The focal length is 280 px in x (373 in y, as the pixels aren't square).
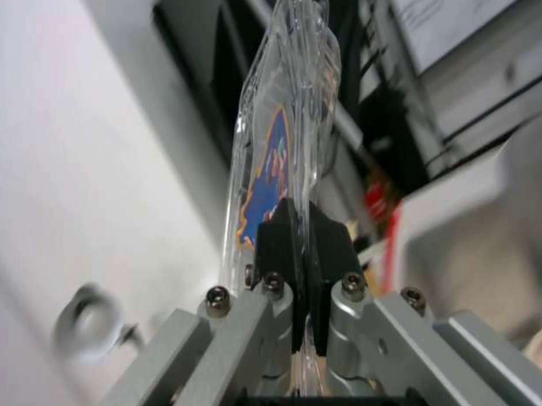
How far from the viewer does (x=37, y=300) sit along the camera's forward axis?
40.77 inches

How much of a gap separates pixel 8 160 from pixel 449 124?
8.854 ft

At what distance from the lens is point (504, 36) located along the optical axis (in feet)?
6.64

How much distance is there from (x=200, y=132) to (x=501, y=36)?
234.7 cm

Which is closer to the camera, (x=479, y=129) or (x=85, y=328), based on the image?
(x=85, y=328)

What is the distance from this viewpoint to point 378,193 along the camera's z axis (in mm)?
2322

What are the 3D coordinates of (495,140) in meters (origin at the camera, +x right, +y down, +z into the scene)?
(1.815, -0.379, 2.235)

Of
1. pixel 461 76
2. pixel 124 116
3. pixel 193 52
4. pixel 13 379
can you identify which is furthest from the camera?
pixel 461 76

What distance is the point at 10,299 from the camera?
1.05 metres

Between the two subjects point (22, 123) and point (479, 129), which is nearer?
point (22, 123)

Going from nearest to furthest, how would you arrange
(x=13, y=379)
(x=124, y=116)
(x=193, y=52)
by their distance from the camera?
(x=124, y=116)
(x=193, y=52)
(x=13, y=379)

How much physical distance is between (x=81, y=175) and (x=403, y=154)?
6.693 feet

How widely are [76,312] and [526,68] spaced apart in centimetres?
288.3

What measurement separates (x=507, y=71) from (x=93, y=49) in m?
2.66

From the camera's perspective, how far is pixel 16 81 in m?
0.77

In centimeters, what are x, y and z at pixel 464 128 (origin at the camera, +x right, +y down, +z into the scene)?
(158.1, -45.3, 225.8)

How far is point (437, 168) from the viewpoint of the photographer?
2.21m

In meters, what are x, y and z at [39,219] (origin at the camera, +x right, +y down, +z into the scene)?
(-0.754, 0.040, 0.911)

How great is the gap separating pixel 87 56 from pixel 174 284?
0.52 m

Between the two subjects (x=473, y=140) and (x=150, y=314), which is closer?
(x=150, y=314)

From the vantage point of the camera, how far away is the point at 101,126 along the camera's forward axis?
0.75 meters

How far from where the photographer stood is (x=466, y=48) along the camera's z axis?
208.7 cm

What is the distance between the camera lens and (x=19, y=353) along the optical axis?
41.20 inches
